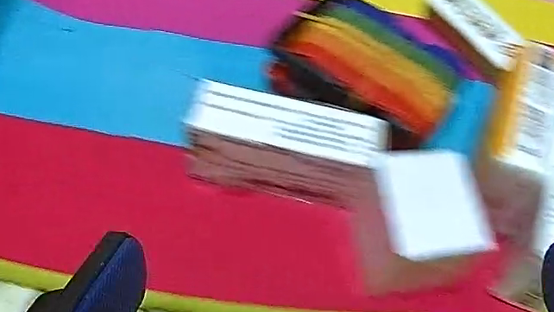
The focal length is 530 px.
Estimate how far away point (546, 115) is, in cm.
20.4
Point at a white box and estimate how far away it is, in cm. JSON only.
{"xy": [252, 140], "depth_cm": 19.2}
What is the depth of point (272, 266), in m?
0.195
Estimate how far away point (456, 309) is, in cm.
19.4
